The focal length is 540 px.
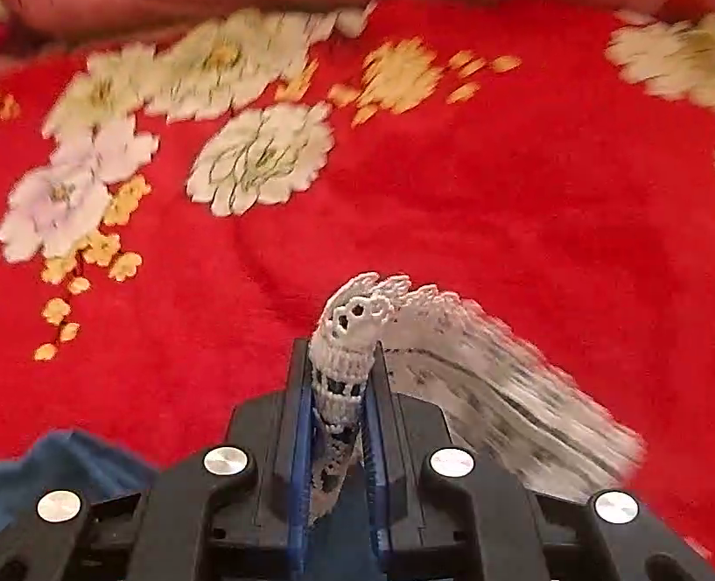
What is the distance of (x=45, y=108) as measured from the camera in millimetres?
505

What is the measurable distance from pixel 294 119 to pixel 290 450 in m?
0.325

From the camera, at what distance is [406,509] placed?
0.076 m

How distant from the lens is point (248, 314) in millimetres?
287

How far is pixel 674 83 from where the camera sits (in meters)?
0.305

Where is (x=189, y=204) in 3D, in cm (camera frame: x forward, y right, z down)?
(34.8, -11.4, -5.7)

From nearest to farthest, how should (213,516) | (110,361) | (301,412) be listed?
(213,516), (301,412), (110,361)

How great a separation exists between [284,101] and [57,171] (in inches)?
8.64

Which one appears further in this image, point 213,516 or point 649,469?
point 649,469

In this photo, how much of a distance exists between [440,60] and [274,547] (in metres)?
0.378

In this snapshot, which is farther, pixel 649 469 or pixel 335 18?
pixel 335 18

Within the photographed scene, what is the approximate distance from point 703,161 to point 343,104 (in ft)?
0.821

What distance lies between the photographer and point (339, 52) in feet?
1.369

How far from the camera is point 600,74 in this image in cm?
32.7

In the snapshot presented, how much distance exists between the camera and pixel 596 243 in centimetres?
25.8

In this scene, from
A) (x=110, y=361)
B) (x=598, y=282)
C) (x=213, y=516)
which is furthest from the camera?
(x=110, y=361)

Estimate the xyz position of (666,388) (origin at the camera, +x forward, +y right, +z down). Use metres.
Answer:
(0.201, 0.132, 0.045)

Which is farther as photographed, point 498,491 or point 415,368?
point 415,368

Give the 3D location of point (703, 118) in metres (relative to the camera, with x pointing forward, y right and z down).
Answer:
(0.282, 0.226, -0.103)

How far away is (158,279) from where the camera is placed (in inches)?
12.38

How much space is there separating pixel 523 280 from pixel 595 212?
5.9 cm

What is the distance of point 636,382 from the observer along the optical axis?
208 mm
